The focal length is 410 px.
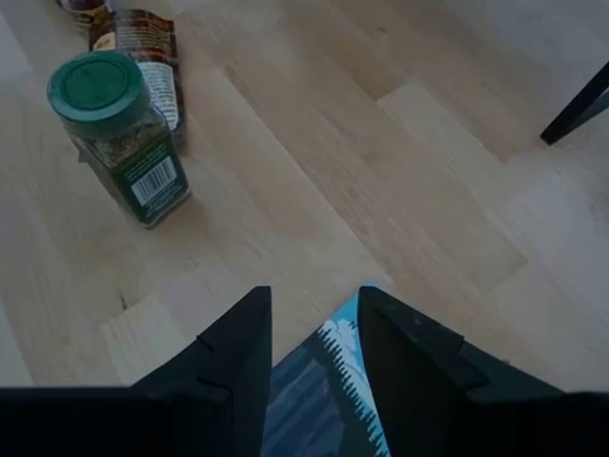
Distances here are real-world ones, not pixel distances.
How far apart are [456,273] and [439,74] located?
0.18 m

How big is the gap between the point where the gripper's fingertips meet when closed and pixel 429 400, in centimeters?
4.6

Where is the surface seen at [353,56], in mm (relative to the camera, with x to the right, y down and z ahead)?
(41, -147, 355)

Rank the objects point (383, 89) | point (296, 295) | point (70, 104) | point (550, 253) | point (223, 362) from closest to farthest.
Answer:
1. point (223, 362)
2. point (70, 104)
3. point (296, 295)
4. point (550, 253)
5. point (383, 89)

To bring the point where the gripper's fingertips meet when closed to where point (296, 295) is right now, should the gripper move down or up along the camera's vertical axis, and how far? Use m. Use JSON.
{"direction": "down", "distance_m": 0.023}

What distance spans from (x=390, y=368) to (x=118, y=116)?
0.17m

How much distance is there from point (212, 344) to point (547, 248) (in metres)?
0.29

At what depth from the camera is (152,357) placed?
23.9cm

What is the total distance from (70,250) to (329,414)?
0.19 m

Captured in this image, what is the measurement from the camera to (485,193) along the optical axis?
0.31 meters

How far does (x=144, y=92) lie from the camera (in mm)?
199

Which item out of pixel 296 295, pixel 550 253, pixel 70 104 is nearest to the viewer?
pixel 70 104

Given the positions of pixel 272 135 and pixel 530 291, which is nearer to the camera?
pixel 530 291

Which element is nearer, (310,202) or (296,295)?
(296,295)

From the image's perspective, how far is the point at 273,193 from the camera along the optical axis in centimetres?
29.3

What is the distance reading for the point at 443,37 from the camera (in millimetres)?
373

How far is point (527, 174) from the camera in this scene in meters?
0.32

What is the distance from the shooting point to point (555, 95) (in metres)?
0.35

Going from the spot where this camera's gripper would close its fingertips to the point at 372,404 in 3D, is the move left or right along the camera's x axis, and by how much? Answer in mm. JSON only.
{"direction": "right", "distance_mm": 35}

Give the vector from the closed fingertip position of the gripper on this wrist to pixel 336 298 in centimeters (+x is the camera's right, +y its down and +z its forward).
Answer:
(1.7, 2.6, 15.5)

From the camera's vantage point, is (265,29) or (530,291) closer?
(530,291)

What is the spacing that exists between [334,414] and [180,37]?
32.1 cm

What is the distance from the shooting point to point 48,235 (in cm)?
26.5

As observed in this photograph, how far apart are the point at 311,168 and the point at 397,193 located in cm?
6.5

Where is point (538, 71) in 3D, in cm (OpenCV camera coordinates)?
(19.8, -13.3, 36.4)

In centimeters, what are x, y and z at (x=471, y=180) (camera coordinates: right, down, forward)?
(12.1, -3.5, 31.1)

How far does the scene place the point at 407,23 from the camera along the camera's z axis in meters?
0.38
